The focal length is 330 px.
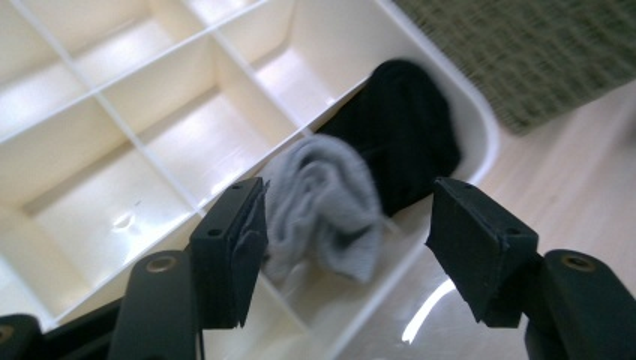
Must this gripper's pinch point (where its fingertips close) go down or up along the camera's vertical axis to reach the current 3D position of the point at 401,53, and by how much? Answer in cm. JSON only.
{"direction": "up", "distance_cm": 6.7}

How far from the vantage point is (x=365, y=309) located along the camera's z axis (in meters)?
0.103

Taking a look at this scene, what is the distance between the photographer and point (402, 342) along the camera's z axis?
7.11 inches

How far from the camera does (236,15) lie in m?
0.156

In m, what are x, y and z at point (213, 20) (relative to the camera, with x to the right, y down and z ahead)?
(-0.064, -0.097, 0.197)

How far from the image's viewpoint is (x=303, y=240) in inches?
4.74

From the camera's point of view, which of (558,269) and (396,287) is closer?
(558,269)

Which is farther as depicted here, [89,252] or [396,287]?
[396,287]

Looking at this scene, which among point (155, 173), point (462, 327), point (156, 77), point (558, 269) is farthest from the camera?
point (462, 327)

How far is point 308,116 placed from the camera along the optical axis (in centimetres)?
20.1

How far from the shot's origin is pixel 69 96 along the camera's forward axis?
168mm

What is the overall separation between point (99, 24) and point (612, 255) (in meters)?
0.366

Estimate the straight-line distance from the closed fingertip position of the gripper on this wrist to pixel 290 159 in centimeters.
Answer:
2.6

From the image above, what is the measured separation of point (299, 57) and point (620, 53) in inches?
6.97

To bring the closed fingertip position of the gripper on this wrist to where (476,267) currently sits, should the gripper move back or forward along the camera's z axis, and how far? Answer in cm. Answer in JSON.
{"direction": "back", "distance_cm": 3.7}

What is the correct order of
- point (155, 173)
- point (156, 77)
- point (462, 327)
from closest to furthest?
point (156, 77)
point (155, 173)
point (462, 327)

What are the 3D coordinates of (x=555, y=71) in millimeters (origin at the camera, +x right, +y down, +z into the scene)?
(147, -67, 199)

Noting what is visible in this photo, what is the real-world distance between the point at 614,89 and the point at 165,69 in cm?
24.1

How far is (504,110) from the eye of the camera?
23.9cm

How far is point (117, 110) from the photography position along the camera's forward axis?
0.147m

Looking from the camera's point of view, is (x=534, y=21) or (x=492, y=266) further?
(x=534, y=21)

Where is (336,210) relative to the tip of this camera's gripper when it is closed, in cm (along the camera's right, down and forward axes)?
(-0.4, 0.3, -0.3)

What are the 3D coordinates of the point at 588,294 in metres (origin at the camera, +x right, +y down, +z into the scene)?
(0.047, 0.020, 0.056)

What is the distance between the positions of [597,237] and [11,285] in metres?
0.352

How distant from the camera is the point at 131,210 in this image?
0.163 m

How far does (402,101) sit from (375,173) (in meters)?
0.033

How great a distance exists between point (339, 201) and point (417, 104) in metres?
0.058
